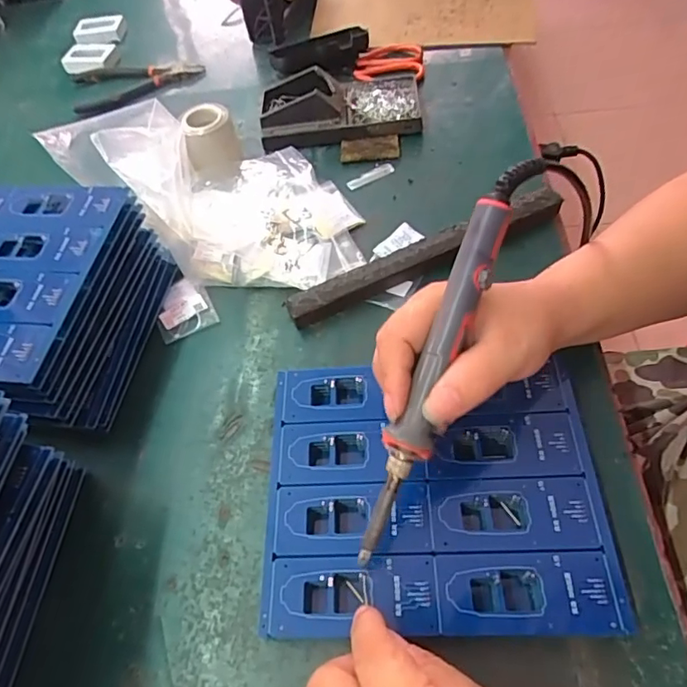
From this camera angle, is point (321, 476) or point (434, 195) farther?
point (434, 195)

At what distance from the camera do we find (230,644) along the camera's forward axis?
299 mm

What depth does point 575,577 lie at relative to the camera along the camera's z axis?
11.14 inches

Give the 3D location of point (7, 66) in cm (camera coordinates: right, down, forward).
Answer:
(-45.1, -37.2, 71.4)

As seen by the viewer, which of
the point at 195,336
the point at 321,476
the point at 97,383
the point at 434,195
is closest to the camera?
the point at 321,476

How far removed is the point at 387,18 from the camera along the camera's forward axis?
0.628 meters

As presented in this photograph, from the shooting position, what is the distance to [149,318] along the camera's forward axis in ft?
1.414

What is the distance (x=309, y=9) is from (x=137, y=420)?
0.573 m

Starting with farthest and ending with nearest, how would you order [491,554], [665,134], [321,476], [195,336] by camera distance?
[665,134] → [195,336] → [321,476] → [491,554]

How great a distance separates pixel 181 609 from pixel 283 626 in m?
0.069

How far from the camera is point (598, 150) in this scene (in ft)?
5.490

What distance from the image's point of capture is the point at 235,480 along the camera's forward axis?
0.353 m

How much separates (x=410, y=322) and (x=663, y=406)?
1.094ft

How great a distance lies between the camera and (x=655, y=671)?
0.272m

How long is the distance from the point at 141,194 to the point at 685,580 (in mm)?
447

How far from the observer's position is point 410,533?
0.304m

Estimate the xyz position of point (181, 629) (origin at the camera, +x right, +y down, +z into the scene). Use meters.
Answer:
(-0.093, 0.164, 0.305)

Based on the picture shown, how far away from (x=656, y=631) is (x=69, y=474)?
364 mm

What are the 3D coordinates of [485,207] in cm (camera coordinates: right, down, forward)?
(7.1, -6.8, 26.6)

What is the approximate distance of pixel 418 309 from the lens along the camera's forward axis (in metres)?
0.283

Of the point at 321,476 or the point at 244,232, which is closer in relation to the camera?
the point at 321,476

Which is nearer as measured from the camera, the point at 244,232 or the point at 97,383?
the point at 97,383

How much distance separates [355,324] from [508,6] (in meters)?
0.453
